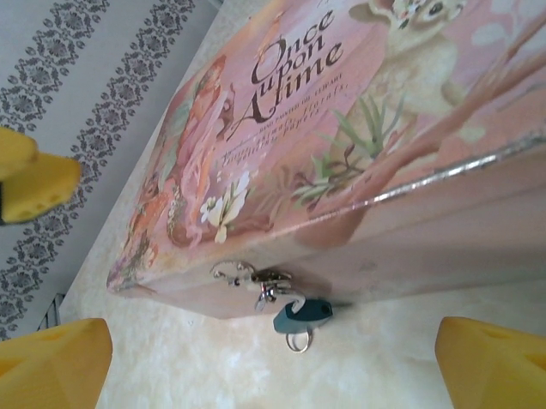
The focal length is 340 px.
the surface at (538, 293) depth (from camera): 12.3 centimeters
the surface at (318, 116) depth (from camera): 12.2 centimeters
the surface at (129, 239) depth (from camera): 21.7 centimeters
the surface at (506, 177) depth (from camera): 7.2 centimeters
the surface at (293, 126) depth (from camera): 13.2 centimeters
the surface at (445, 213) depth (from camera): 8.7 centimeters
